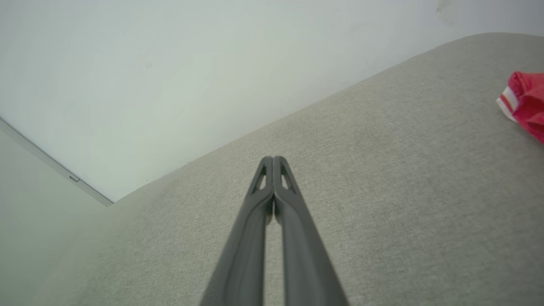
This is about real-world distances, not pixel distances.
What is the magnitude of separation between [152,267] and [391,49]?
68.8cm

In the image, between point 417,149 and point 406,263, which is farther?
point 417,149

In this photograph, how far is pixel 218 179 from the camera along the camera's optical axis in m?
0.37

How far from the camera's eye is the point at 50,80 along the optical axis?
0.64 meters

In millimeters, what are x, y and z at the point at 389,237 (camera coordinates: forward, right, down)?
(167, 98, 71)

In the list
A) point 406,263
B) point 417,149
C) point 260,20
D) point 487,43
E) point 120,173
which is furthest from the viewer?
point 120,173

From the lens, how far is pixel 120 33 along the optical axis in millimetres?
550

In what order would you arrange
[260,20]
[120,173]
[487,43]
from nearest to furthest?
[487,43]
[260,20]
[120,173]

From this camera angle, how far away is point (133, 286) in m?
0.28

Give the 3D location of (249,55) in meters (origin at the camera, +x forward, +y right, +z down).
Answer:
(0.561, -0.056, -0.261)

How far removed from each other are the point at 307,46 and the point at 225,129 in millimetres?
355

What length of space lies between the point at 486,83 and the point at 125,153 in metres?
1.00

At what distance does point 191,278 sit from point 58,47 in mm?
782

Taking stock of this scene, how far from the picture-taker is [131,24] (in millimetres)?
537

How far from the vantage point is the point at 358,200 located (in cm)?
20.4

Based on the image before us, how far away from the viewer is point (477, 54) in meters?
0.29

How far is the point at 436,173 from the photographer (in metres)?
0.19

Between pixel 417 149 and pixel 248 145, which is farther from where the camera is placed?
pixel 248 145

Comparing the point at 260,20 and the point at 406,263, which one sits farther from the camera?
the point at 260,20

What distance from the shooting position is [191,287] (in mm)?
227

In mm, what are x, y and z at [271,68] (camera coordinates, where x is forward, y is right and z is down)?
(577, 4, -231)

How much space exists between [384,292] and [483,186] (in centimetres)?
11.6

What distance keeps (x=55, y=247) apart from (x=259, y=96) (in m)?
0.95
